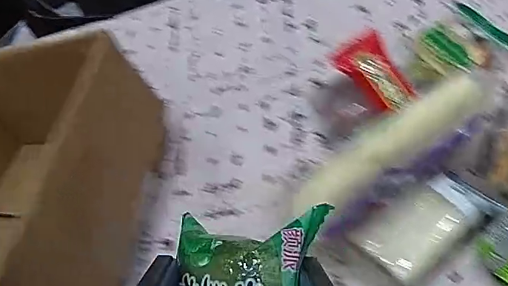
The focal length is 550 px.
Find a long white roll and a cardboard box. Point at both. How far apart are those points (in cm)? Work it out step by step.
Long white roll: pixel (397, 140), depth: about 26.5 cm
Cardboard box: pixel (67, 184), depth: about 28.0 cm
Offset across the image: about 16.9 cm
Depth offset = 28.0 - 26.5 = 1.5 cm
Total distance = sqrt(offset across the image^2 + depth offset^2) = sqrt(16.9^2 + 1.5^2) = 17.0 cm
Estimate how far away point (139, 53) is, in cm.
46.4
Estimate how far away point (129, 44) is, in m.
0.474
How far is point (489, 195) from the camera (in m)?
0.264
